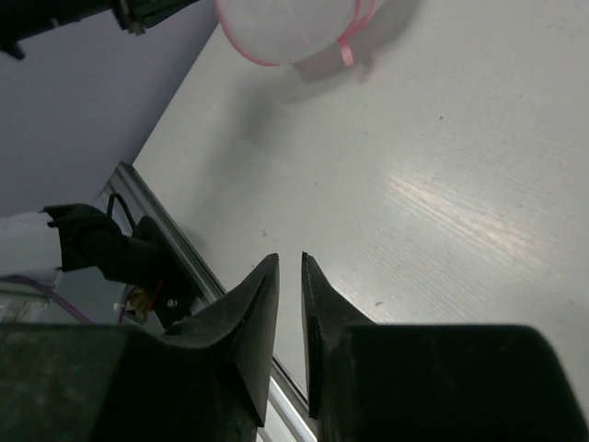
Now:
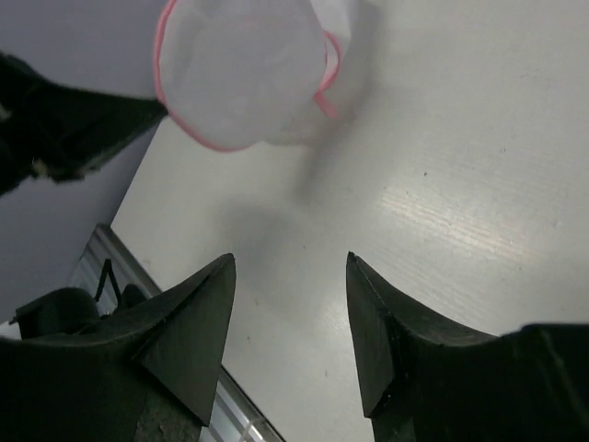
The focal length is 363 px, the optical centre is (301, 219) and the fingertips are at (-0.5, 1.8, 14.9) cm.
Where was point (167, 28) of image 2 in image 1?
out of view
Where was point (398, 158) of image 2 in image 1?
[416, 103]
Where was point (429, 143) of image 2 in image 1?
[448, 88]
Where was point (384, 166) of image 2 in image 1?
[401, 109]
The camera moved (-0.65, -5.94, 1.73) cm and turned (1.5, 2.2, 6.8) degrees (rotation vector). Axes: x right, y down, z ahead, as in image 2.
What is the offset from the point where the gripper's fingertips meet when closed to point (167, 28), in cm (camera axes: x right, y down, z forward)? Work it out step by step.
Same point in image 1: out of view, so can't triangulate
Estimated depth ≈ 26.8 cm
Right of the camera ≈ -10.0 cm
Down from the camera ≈ -14.3 cm
Offset = (right, down, depth) - fingertips = (-10.0, -14.3, 26.8) - (-0.5, 1.8, 14.9) = (-9.5, -16.1, 11.9) cm
Between the fingers? no
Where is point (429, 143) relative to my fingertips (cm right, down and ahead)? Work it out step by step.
Same point in image 1: (448, 88)
Lens distortion: small
Without the rotation = (448, 88) rotated by (-1.5, -2.2, -6.8) degrees = (415, 85)
Parallax in y = 85 - 143 = -58 px
Pixels from centre = 85 - 219 = -134 px
Depth = (focal length * move down - pixels from centre * move ahead) / parallax = (363 * (-5.94) - (-134) * 1.73) / (-58) = (-2156.22 - (-231.82)) / (-58) = -1924.4 / (-58) = 33.2 cm
Right of the camera = (x - centre x) * depth / focal length = (429 - 301) * 33.2 / 363 = 11.7 cm
Down from the camera = (y - centre y) * depth / focal length = (143 - 219) * 33.2 / 363 = -7.0 cm
Offset = (right, down, depth) - fingertips = (11.7, -7.0, 33.2) - (-0.5, 1.8, 14.9) = (12.2, -8.8, 18.3) cm
Between the fingers? no
